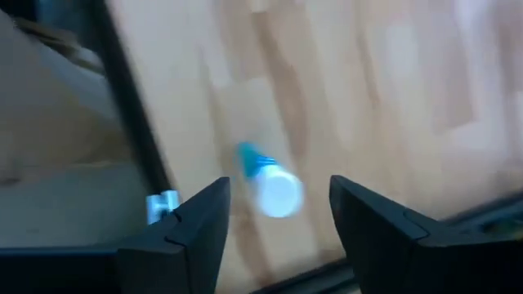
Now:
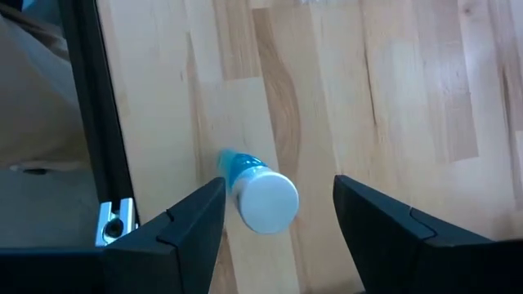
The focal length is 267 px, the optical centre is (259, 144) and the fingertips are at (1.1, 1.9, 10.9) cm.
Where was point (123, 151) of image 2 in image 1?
[158, 156]
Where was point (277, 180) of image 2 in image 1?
[282, 180]
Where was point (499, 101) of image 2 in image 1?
[496, 62]
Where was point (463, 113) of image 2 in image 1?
[460, 80]
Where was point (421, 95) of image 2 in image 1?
[417, 69]
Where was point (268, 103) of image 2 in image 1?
[275, 99]
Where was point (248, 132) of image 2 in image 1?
[260, 126]
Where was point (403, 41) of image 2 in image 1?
[397, 17]
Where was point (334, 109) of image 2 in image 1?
[335, 95]
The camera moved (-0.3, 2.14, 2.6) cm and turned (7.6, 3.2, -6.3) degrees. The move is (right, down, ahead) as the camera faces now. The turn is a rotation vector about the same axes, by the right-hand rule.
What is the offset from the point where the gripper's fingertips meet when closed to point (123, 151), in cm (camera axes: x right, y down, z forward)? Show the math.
Match in image 1: (158, 156)
Lens distortion: small
Corrected for the turn = (158, 156) rotated by (-7.6, -3.2, 6.3) degrees = (136, 180)
Disparity in y = 180 - 151 = 29 px
Pixels from centre = 180 - 144 = 36 px
Depth = (focal length * move down - pixels from centre * move ahead) / disparity = (267 * 2.14 - 36 * 2.6) / 29 = (571.38 - 93.6) / 29 = 477.78 / 29 = 16.5 cm
Right of the camera = (x - centre x) * depth / focal length = (123 - 259) * 16.5 / 267 = -8.4 cm
Down from the camera = (y - centre y) * depth / focal length = (151 - 144) * 16.5 / 267 = 0.4 cm
From the fingertips = (right, down, depth) - fingertips = (-8.4, 0.4, 16.5) - (1.1, 1.9, 10.9) = (-9.5, -1.5, 5.6) cm
Is that point where the fingertips would close? no
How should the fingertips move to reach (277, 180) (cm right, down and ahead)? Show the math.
Match in image 1: (282, 180)
Lens distortion: small
Corrected for the turn = (282, 180) rotated by (-7.6, -3.2, 6.3) degrees = (261, 218)
Disparity in y = 218 - 180 = 38 px
Pixels from centre = 218 - 144 = 74 px
Depth = (focal length * move down - pixels from centre * move ahead) / disparity = (267 * 2.14 - 74 * 2.6) / 38 = (571.38 - 192.4) / 38 = 378.98 / 38 = 10.0 cm
Right of the camera = (x - centre x) * depth / focal length = (277 - 259) * 10.0 / 267 = 0.7 cm
Down from the camera = (y - centre y) * depth / focal length = (180 - 144) * 10.0 / 267 = 1.3 cm
From the fingertips = (right, down, depth) - fingertips = (0.7, 1.3, 10.0) - (1.1, 1.9, 10.9) = (-0.4, -0.6, -0.9) cm
Is that point where the fingertips would close? yes
